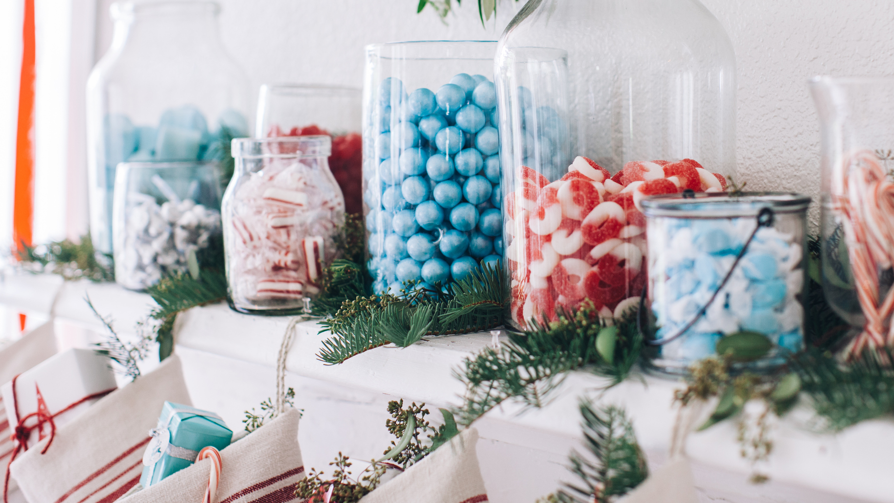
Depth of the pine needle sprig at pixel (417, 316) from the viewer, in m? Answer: approximately 0.642 m
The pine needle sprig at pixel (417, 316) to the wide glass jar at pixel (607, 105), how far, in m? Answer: approximately 0.207 m
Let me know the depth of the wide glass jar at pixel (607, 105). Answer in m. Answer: approximately 0.641 m
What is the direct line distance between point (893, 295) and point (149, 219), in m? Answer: approximately 0.688 m
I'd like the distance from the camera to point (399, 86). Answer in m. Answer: approximately 0.725 m
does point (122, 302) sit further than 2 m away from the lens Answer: no
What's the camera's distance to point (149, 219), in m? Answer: approximately 0.877 m
